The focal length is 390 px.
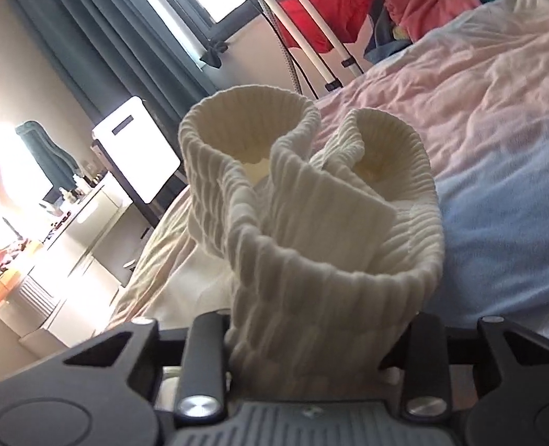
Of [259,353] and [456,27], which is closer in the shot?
[259,353]

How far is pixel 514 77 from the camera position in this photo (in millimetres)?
338

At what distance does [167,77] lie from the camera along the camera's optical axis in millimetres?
1776

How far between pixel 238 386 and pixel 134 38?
2.021 meters

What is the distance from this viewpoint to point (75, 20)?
1.721 m

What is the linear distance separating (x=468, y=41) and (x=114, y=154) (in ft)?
4.068

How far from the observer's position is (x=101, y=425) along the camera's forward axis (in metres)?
0.051

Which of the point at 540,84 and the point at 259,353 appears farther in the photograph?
the point at 540,84

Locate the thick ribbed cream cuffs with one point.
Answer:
(307, 203)

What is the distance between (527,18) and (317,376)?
0.566 meters

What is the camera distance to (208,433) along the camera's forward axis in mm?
53

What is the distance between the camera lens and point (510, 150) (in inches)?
10.79

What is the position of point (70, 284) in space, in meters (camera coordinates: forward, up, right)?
(1.273, -0.227, -0.750)

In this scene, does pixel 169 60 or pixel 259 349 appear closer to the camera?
pixel 259 349

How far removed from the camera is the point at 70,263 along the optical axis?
1.302 meters

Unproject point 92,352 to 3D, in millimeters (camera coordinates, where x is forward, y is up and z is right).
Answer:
(76, -29, -40)

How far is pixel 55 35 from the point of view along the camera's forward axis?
178.8 cm

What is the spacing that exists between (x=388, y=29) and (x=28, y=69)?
196.8 centimetres
